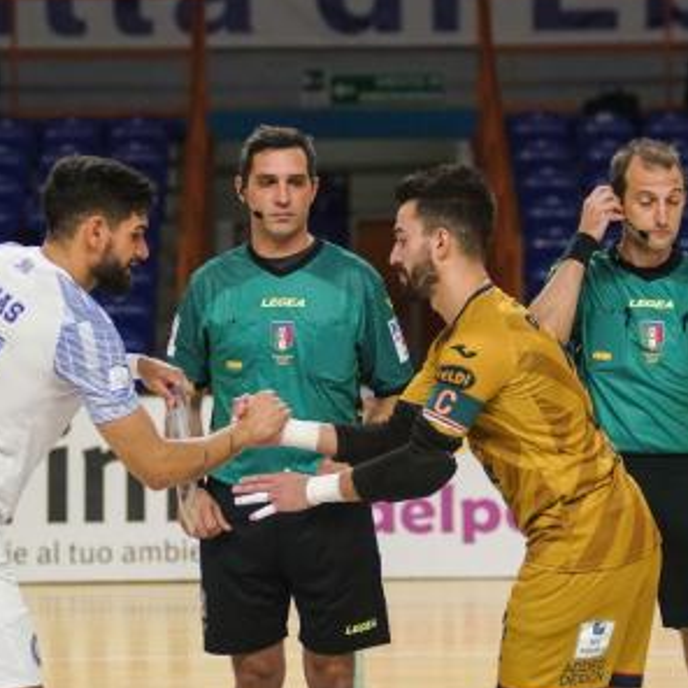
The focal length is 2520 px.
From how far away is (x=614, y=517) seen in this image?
6639mm

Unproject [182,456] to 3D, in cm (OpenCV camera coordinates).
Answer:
(-42, 29, 658)

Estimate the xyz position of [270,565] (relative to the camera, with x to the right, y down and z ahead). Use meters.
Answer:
(-0.22, 0.67, 7.60)

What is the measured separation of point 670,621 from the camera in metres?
7.75

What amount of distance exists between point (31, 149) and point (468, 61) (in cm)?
511

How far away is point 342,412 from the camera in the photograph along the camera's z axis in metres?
7.72

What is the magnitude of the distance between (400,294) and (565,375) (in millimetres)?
18832

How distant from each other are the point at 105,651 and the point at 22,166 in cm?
867

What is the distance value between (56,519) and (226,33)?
25.9 ft

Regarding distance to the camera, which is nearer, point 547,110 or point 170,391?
point 170,391

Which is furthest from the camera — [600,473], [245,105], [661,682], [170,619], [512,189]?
[245,105]

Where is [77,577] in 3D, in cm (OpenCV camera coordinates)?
(-187, 164, 1763)

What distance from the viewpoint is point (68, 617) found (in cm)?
1534

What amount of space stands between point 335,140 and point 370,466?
19.0 metres

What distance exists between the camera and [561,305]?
757cm

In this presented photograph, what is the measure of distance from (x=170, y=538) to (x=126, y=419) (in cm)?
1136

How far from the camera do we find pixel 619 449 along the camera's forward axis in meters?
7.72

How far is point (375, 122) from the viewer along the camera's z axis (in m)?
25.3

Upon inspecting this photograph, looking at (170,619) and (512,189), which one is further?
(512,189)

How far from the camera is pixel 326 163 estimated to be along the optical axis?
2684 cm

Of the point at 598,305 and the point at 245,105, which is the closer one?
the point at 598,305

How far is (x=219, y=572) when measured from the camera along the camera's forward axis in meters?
7.64

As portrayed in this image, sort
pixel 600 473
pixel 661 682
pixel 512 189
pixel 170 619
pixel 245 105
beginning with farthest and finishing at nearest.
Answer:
pixel 245 105, pixel 512 189, pixel 170 619, pixel 661 682, pixel 600 473
